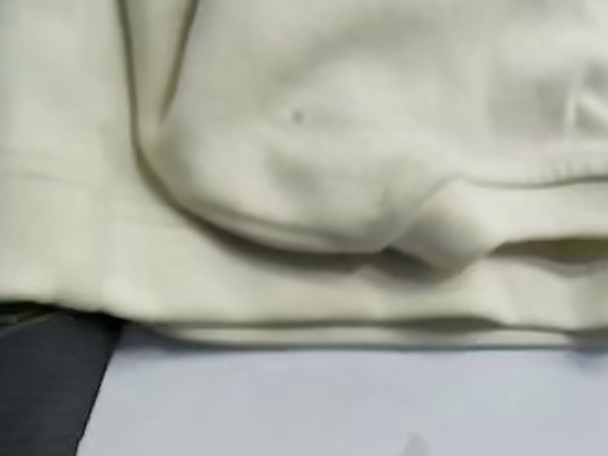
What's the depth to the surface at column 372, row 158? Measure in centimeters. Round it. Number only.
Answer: 11
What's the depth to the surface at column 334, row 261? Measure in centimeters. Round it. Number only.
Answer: 11
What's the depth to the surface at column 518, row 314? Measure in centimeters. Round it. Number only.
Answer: 13
